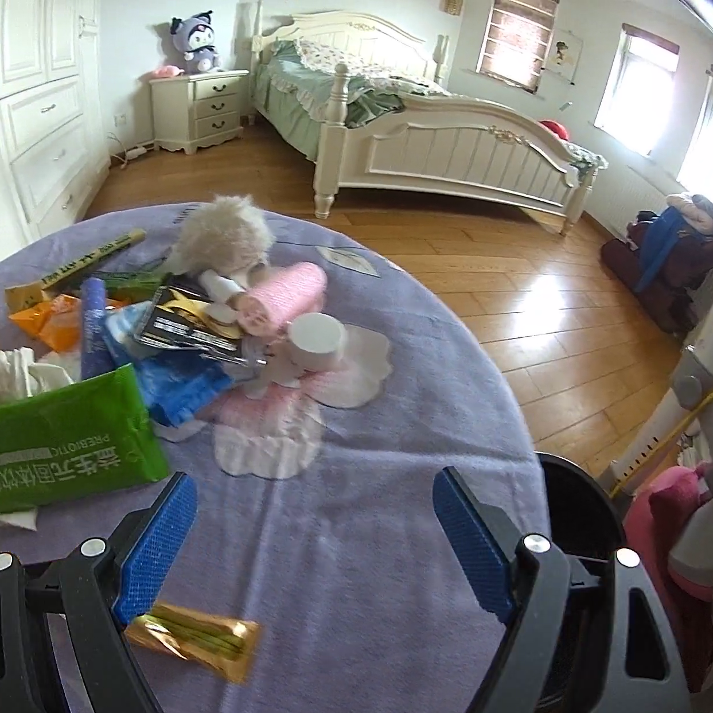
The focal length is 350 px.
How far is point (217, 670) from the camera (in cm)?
10.4
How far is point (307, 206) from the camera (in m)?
1.485
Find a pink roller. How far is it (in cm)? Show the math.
Location: (295, 291)
Opposite edges: (270, 278), (294, 318)
Size in the image = sqrt((294 - 270)^2 + (318 - 278)^2) = 47 px
True size ≈ 3.0 cm
Depth = focal length * true size / size in the image = 350 * 3.0 / 47 = 22.3 cm
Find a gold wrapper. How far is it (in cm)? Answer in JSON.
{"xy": [222, 643], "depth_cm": 11.3}
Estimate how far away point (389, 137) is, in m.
1.191
